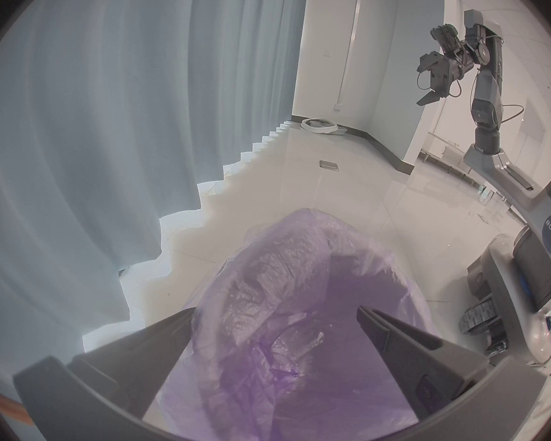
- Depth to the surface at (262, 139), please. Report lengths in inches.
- 43.6 in
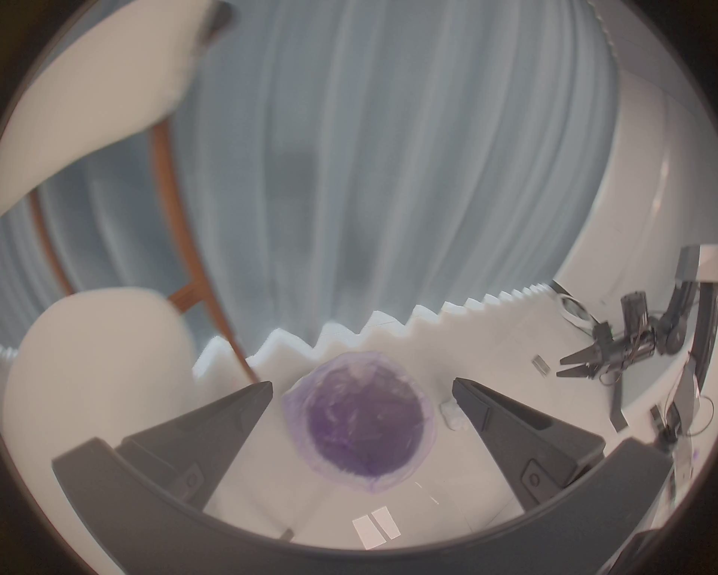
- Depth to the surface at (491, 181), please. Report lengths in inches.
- 19.6 in
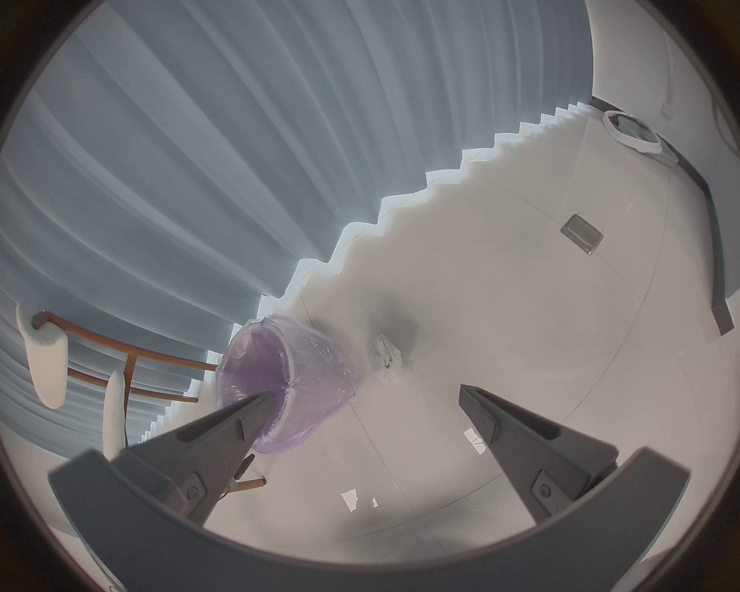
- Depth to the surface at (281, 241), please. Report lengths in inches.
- 23.5 in
